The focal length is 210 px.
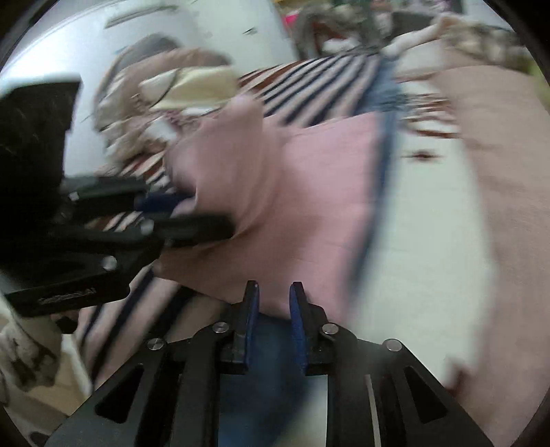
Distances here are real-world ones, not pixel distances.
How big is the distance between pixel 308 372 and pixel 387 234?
5.85 inches

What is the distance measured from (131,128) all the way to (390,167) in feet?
2.42

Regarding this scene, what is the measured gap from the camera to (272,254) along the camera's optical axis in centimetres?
17.1

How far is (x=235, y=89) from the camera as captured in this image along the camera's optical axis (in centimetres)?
58.1

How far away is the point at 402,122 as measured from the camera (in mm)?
265

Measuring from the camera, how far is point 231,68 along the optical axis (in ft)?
1.74

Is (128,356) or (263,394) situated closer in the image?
(263,394)

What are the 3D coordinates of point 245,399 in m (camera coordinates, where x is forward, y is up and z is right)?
(0.121, -0.122, -0.018)

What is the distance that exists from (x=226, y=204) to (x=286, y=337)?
0.342 ft

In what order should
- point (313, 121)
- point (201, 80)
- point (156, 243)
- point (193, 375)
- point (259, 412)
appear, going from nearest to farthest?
1. point (193, 375)
2. point (156, 243)
3. point (259, 412)
4. point (313, 121)
5. point (201, 80)

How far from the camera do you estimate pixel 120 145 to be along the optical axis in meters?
0.56

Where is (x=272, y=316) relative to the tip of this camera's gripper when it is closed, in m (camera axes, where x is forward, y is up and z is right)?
(0.029, -0.028, 0.001)

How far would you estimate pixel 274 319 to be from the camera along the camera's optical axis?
0.511 feet

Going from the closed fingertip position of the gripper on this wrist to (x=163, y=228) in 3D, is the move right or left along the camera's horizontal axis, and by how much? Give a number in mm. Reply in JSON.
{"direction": "left", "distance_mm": 53}

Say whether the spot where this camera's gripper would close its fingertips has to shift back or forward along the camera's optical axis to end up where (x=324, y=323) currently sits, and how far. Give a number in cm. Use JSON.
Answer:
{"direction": "back", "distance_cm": 4.7}

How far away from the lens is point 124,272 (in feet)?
0.22

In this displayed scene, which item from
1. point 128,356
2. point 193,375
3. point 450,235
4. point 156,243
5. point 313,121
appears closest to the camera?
point 193,375

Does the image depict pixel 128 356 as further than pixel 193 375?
Yes

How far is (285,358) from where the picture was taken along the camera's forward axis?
0.440 feet

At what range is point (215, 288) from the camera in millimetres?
176

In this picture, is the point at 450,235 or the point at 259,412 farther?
the point at 450,235

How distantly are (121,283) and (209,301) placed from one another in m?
0.12

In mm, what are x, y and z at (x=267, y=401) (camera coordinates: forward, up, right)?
(117, -119, -1)

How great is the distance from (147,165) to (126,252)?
21.66 inches

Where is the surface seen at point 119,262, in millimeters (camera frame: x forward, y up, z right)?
(70, -11, -61)

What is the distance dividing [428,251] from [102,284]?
0.21m

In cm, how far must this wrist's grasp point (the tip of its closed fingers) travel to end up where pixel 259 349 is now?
5.4
